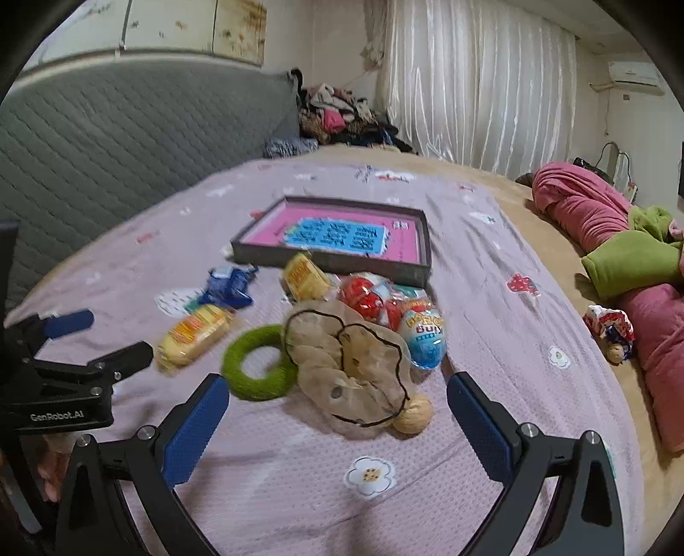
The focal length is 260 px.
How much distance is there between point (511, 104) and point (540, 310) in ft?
9.14

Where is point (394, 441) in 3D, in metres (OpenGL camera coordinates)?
(0.042, -0.109, -0.177)

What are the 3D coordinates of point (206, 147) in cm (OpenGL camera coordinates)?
(-53.7, 60.9, -82.9)

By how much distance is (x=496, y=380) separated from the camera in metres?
0.21

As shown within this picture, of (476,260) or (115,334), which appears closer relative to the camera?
(115,334)

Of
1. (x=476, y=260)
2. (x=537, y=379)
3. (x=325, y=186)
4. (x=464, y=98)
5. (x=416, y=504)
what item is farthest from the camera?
(x=464, y=98)

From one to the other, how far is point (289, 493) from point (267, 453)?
3.4 centimetres

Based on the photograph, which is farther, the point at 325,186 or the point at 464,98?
the point at 464,98

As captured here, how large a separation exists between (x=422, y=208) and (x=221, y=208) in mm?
479

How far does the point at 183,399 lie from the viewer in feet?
0.62

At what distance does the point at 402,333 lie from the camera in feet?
0.74

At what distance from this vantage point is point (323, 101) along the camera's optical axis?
1.62 m

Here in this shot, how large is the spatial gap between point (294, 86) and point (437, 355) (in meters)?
2.03

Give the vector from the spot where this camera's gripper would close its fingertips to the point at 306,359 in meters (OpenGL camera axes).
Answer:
(-0.025, -0.007, -0.055)

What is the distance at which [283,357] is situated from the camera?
21.6cm

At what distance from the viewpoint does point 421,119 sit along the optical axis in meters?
1.98

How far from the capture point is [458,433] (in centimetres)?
18.0

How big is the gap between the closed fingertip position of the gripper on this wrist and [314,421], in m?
0.08

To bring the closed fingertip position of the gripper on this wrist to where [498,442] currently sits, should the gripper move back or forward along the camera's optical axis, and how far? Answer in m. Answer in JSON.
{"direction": "back", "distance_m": 0.068}

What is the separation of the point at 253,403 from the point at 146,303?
233mm

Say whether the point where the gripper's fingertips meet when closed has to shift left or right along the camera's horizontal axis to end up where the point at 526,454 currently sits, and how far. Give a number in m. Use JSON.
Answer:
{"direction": "right", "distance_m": 0.052}

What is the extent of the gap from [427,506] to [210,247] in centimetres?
47.5

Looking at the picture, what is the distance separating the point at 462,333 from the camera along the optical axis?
26.7 cm

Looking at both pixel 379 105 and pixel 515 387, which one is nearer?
pixel 515 387

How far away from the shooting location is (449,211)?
575 mm

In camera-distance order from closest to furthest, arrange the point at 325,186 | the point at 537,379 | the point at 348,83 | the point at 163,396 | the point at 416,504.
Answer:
the point at 416,504 < the point at 163,396 < the point at 537,379 < the point at 325,186 < the point at 348,83

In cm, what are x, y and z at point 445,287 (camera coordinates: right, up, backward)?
(14.4, 1.6, -34.0)
